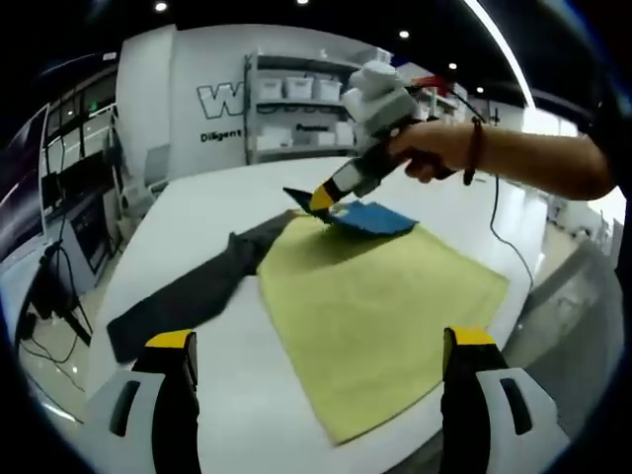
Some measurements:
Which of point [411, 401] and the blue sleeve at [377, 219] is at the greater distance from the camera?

blue sleeve at [377, 219]

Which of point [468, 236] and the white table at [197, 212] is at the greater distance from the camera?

white table at [197, 212]

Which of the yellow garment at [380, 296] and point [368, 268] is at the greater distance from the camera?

point [368, 268]

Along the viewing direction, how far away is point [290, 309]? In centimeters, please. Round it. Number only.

24

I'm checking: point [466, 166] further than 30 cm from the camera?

No

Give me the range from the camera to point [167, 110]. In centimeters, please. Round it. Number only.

151

